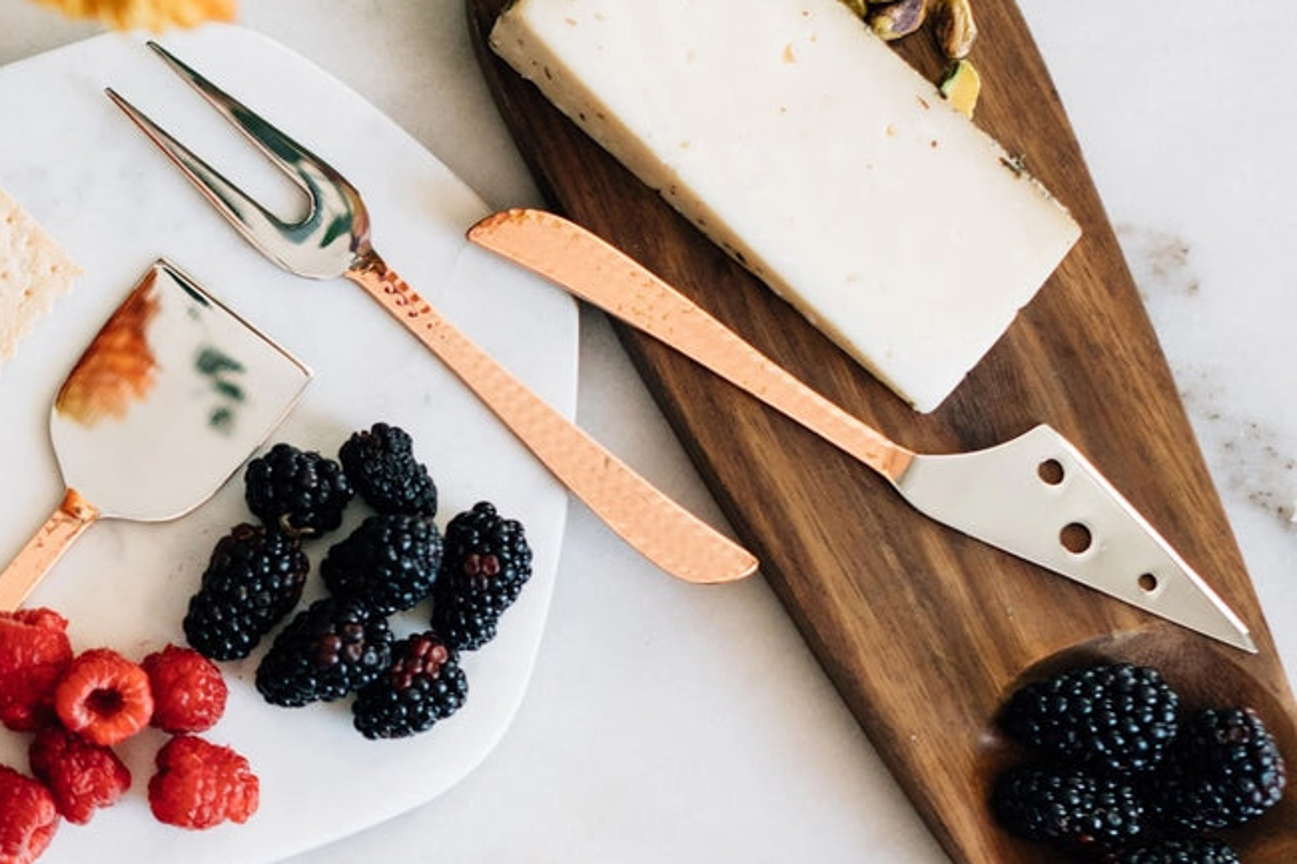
<question>How far into the scene is the cheese spreader seen at <942, 487>, counting from the camera? No need to be exact. Spell it out.</question>
<answer>Fifty-eight centimetres.</answer>
<question>How far into the scene is the block of white cheese seen at <789, 136>, counting from the camera? No need to be exact. Spell it out.</question>
<answer>Fifty-seven centimetres.</answer>
<question>How far into the scene is the pile of raspberries seen at <86, 739>, counting from the camera? No need to be exact. Spell it out.</question>
<answer>Fifty-five centimetres.</answer>
<question>How far into the scene is the two-pronged fork seen at <501, 390>, counting from the camera? No need to be exact. Spell it out.</question>
<answer>Fifty-eight centimetres.</answer>
<question>How far into the scene is pixel <1092, 801>, counting from the camera? No need to be exact. Spell it out.</question>
<answer>Fifty-seven centimetres.</answer>
<question>How far into the scene is the blackberry seen at <1098, 717>, counting from the camera? No need to be exact. Spell it out.</question>
<answer>Fifty-six centimetres.</answer>
